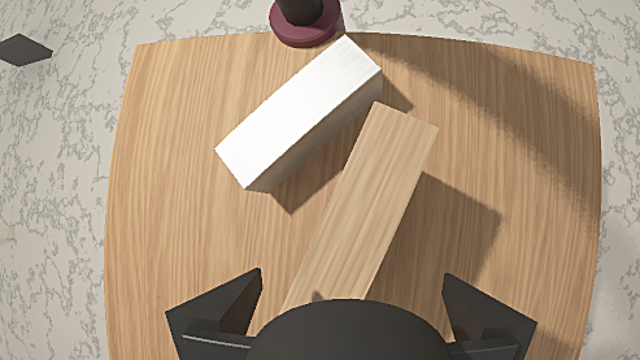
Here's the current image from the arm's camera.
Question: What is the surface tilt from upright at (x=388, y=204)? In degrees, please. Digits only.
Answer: 90

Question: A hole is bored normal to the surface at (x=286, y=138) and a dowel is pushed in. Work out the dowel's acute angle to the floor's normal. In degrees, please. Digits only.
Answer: 1

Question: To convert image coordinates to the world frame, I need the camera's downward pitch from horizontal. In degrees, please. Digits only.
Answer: 78

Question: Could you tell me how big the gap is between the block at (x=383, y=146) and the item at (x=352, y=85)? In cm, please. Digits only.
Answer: 4.3

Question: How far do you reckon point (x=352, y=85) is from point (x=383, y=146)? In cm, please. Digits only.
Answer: 12.2

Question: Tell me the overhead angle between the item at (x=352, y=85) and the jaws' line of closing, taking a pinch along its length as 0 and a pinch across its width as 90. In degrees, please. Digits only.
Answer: 43

